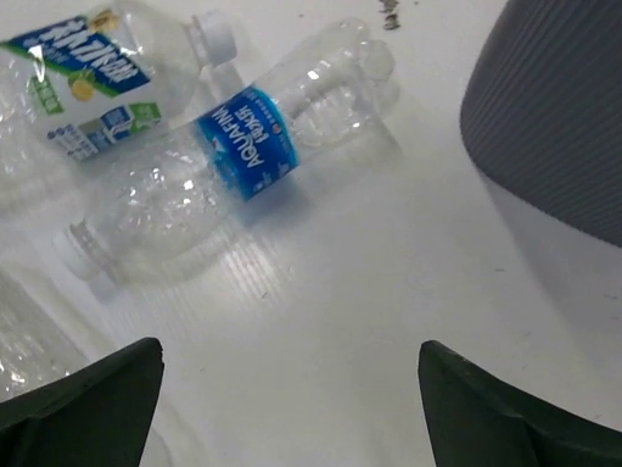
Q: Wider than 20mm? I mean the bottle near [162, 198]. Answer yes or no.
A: yes
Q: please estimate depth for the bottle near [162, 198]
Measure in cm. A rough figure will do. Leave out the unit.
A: 28
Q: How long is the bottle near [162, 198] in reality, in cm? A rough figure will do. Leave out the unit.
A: 22
